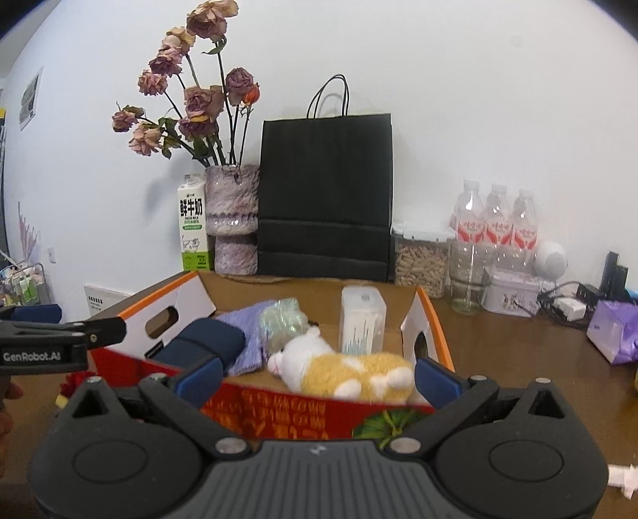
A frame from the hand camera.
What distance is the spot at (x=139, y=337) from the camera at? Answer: About 0.291 meters.
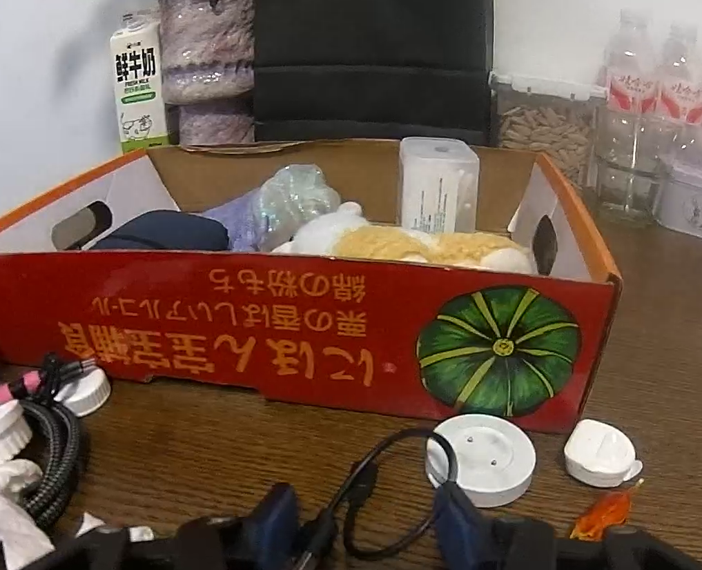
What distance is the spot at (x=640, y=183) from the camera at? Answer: About 0.444 meters.
